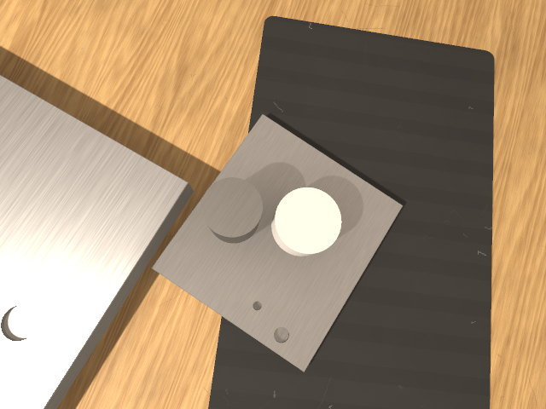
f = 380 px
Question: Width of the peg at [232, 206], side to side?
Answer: 1.5 inches.

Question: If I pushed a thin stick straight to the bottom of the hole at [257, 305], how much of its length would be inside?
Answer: 0.2 inches.

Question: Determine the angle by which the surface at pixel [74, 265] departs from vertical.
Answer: 90°.

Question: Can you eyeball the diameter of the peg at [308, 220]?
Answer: 1.8 inches.

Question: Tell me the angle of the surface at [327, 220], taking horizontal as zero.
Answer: 0°.

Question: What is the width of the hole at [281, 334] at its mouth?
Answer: 0.4 inches.

